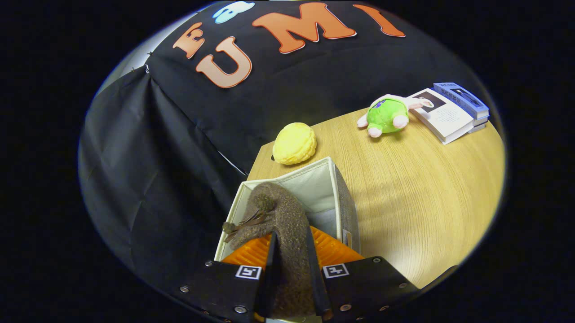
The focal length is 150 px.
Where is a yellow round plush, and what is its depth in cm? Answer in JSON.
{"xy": [294, 143], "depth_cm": 45.2}
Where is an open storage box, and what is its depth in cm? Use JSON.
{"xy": [323, 182], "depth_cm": 23.4}
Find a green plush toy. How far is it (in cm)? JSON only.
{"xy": [386, 115], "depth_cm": 31.1}
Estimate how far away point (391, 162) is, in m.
0.316
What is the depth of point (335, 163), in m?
0.432
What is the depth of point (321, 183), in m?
0.237
